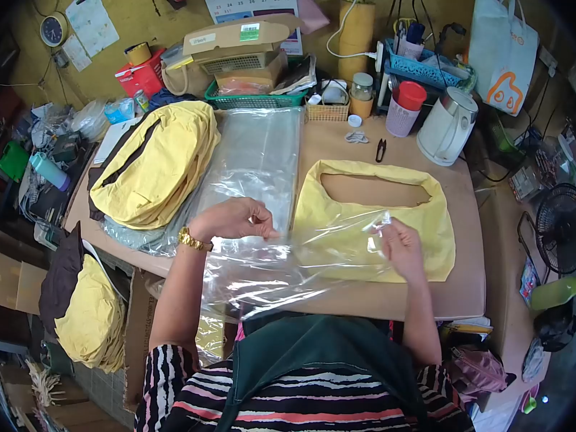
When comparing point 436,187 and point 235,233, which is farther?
point 436,187

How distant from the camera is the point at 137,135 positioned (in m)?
0.54

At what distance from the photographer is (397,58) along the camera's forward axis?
43.9 cm

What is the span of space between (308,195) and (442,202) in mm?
336

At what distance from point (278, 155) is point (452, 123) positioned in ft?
1.57

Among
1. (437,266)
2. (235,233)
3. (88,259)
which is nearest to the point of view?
(235,233)

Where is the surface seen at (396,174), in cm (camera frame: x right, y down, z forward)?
(26.2, -10.0, 48.0)

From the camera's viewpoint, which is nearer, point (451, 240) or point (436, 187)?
point (451, 240)

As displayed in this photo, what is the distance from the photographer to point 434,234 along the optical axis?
0.42 meters

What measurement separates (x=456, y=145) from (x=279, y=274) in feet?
1.67

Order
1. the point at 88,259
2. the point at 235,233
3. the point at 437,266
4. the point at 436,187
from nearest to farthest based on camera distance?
the point at 235,233 < the point at 437,266 < the point at 436,187 < the point at 88,259

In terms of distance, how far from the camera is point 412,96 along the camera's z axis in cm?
44.6

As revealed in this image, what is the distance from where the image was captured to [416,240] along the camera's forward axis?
0.990 ft

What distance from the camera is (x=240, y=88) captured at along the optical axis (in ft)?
1.96

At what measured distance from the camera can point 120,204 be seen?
0.44 m

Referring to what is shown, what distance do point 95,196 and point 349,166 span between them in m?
0.67

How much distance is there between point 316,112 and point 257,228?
437mm

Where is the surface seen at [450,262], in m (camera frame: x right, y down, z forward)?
(0.369, 0.103, 0.394)

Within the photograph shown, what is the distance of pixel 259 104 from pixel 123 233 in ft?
1.82

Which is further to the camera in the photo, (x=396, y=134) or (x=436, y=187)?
(x=396, y=134)

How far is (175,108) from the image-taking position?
54.3 cm

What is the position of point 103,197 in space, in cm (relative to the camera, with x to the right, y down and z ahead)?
(-48.3, -5.2, 42.9)

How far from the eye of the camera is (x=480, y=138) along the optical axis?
0.59 m
